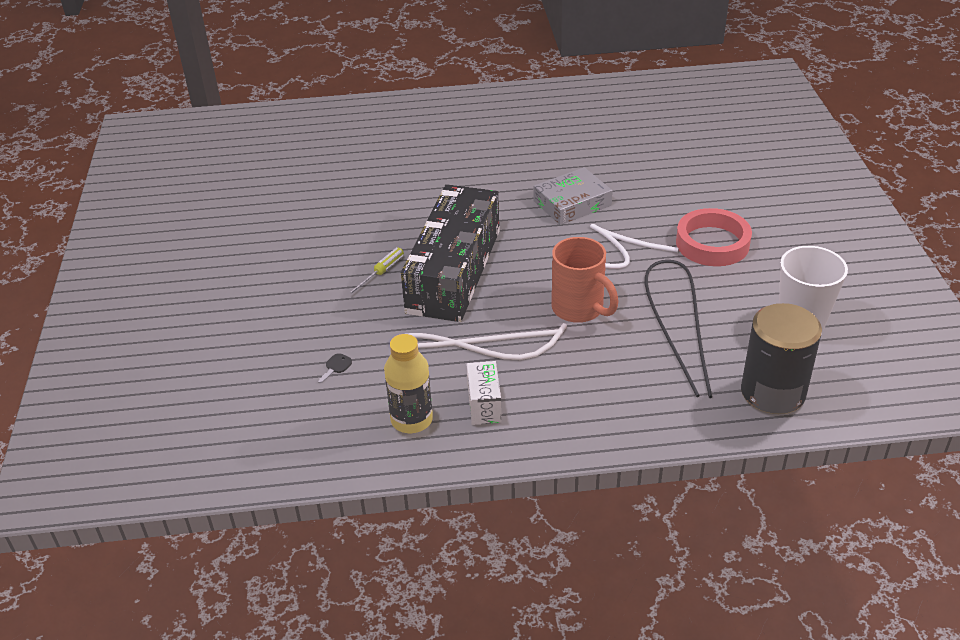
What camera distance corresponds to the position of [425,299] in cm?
135.4

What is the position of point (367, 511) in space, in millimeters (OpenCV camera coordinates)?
(-122, 208, 1174)

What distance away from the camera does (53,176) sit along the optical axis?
124.35 inches

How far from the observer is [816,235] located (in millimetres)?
1477

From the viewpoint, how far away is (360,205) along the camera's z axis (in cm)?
156.3

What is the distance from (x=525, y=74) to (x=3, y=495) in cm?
263.5

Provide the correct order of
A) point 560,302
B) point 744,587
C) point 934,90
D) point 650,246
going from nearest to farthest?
point 560,302, point 650,246, point 744,587, point 934,90

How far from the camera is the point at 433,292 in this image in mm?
1343

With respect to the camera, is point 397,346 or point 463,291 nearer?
point 397,346

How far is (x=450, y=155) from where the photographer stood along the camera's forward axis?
5.429 feet

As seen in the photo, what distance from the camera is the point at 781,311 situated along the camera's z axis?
1.20 meters

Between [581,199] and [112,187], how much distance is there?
70.2 centimetres

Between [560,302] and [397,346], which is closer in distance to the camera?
[397,346]

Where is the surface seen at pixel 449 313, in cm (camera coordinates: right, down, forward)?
(-3.8, -0.8, 135.9)

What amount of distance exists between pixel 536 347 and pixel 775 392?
0.29m

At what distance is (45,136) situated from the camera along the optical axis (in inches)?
131.01

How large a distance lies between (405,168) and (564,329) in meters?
0.43

